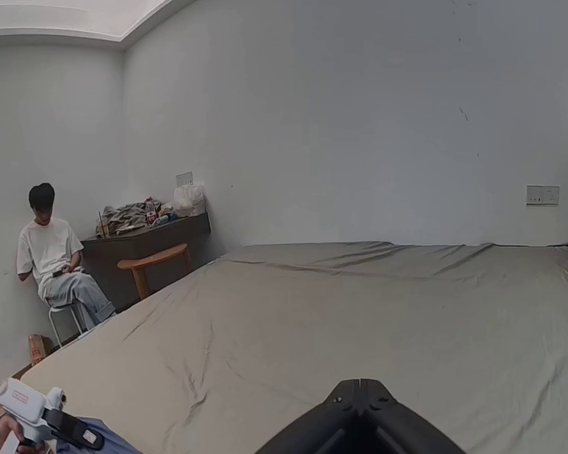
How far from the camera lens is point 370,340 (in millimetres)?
641

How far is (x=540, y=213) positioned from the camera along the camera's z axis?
987mm

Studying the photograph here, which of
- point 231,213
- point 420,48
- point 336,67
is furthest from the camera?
point 231,213

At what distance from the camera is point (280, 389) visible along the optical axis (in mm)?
538

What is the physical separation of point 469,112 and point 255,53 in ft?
4.065

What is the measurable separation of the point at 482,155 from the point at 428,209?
1.246 ft

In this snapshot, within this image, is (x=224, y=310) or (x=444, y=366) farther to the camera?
(x=224, y=310)

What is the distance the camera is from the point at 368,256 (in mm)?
1254

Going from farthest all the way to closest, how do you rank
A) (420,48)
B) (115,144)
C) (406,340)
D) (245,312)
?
1. (115,144)
2. (420,48)
3. (245,312)
4. (406,340)

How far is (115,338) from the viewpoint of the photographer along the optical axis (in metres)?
0.883

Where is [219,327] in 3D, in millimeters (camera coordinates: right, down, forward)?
(-212, 303, 854)

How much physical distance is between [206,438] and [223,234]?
1578 mm

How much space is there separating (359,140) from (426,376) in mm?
1176

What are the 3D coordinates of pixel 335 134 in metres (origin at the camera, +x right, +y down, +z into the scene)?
(0.246, -0.480, 1.435)

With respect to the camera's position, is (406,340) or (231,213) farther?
(231,213)

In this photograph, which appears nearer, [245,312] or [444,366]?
[444,366]

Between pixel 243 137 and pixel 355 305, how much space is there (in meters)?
1.262

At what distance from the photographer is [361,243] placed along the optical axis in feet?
4.765

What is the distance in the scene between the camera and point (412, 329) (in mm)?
642

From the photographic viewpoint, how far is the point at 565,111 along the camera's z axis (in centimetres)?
82.8

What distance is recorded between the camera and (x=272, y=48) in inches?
59.29

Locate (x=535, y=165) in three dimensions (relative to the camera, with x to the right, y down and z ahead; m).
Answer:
(1.131, -0.335, 0.966)

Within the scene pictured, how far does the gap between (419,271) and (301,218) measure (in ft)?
2.604
